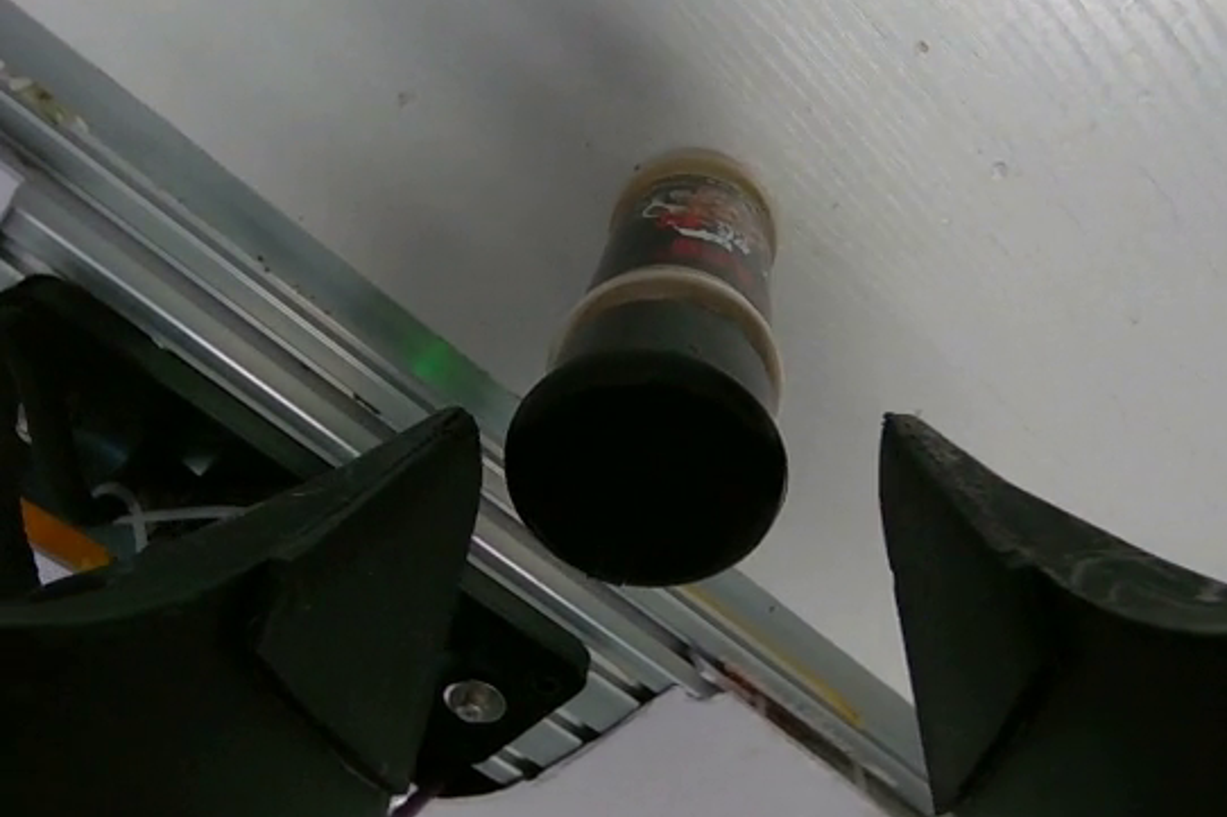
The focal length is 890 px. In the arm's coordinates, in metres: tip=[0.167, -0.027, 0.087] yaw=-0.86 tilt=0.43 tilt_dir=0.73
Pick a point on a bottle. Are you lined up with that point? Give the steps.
Bottle: pixel (657, 424)
Where the gripper would land: (675, 429)
Offset right in the image: about -0.001 m
Offset up in the image: about 0.016 m
Image right, in the arm's axes = (cos(yaw), sin(yaw)) = (cos(-0.86), sin(-0.86)) = (0.652, -0.758)
Image up, in the arm's axes = (-sin(yaw), cos(yaw)) = (0.758, 0.652)
Move = offset right * image right + offset up * image up = -0.001 * (0.652, -0.758) + 0.016 * (0.758, 0.652) = (0.011, 0.011) m
New position = tip + move = (0.167, -0.027) + (0.011, 0.011) = (0.178, -0.016) m
Length of the move = sqrt(0.011^2 + 0.011^2) = 0.016 m
Lined up (within 0.02 m)? 0.016 < 0.02, so yes
